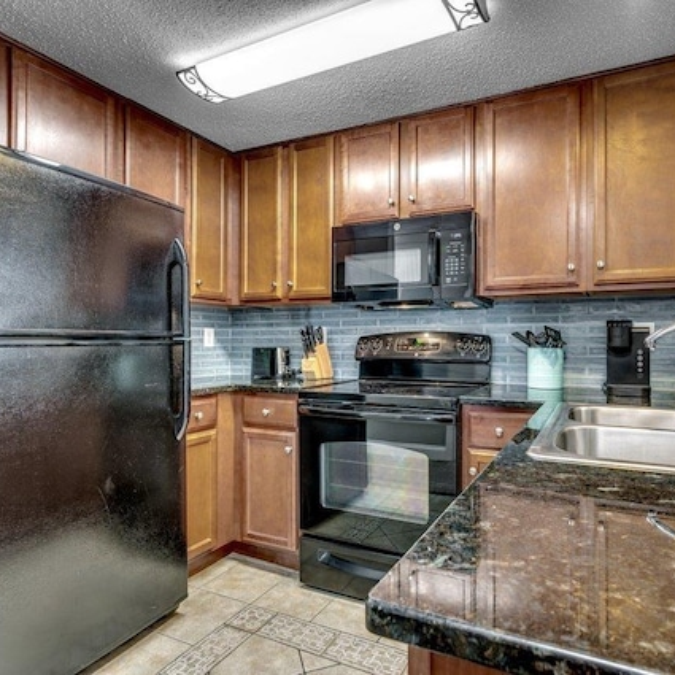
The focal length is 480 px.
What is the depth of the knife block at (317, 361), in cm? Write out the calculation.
Opposite edges: (317, 343), (317, 380)
Real span ~ 21.2 cm
Span in pixels = 380 - 343 = 37 px
Distance from the camera = focal length * real span / span in pixels = 480 * 21.2 / 37 = 275.0 cm
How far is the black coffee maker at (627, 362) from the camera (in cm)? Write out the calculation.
Opposite edges: (629, 320), (627, 403)
Real span ~ 38.2 cm
Span in pixels = sqrt((629 - 627)**2 + (403 - 320)**2) = 83 px
Distance from the camera = focal length * real span / span in pixels = 480 * 38.2 / 83 = 220.9 cm
